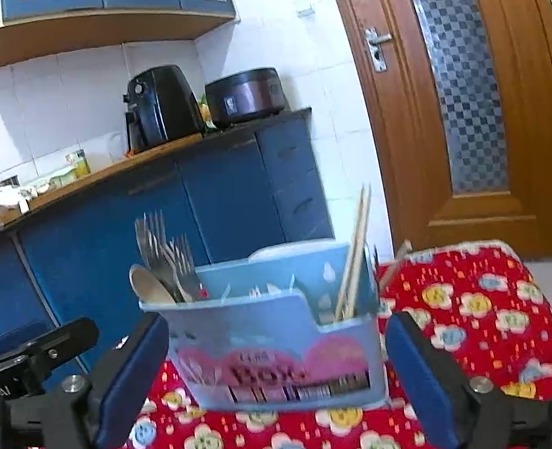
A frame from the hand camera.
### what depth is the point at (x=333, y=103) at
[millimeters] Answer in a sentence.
The point at (x=333, y=103) has a depth from the camera of 1378 mm.

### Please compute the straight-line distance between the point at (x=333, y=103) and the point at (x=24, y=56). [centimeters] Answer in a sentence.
From the point at (x=333, y=103) to the point at (x=24, y=56) it is 126.2 cm.

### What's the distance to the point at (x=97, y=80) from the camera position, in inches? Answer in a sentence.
The camera sees the point at (x=97, y=80) at a depth of 44.7 in.

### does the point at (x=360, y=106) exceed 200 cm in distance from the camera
no

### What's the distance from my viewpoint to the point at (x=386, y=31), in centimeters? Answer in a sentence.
The point at (x=386, y=31) appears at a camera distance of 110.3 cm.

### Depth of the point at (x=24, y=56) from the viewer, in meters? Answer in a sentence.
From the lens, the point at (x=24, y=56) is about 0.833 m away.

